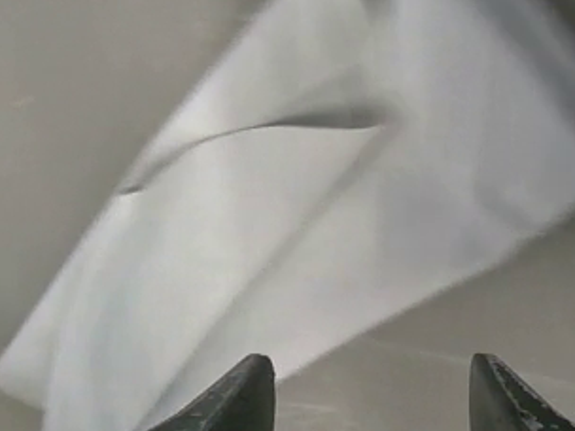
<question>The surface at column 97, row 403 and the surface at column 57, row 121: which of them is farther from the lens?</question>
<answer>surface at column 97, row 403</answer>
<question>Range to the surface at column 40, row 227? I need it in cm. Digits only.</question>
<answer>24.7</answer>
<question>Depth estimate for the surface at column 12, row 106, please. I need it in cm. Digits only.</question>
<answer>22.9</answer>
